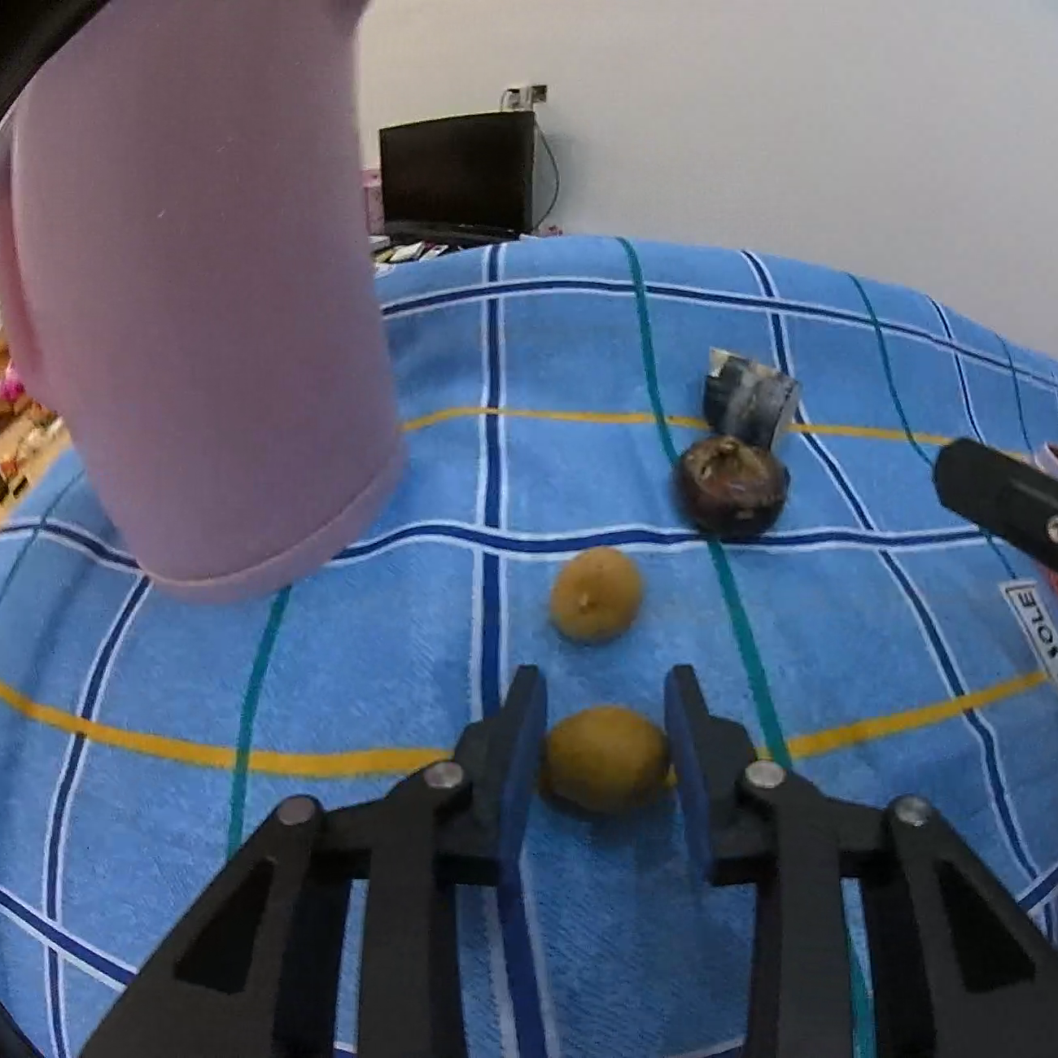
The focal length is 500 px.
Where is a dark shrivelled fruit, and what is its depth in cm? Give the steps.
Location: (732, 490)
Edge pixels: (675, 467), (781, 510)
Size in the image = √((781 − 675)² + (510 − 467)²) = 114 px
Real size ≈ 4.1 cm
Distance = focal length × real size / size in the image = 500 × 4.1 / 114 = 18.0 cm
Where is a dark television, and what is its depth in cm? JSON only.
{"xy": [448, 170], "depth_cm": 128.6}
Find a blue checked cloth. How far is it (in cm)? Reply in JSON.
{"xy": [868, 611], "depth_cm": 15.9}
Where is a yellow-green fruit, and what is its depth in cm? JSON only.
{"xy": [606, 762], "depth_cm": 9.3}
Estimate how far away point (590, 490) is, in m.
0.184
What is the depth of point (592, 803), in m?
0.097
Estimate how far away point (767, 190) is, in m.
1.016
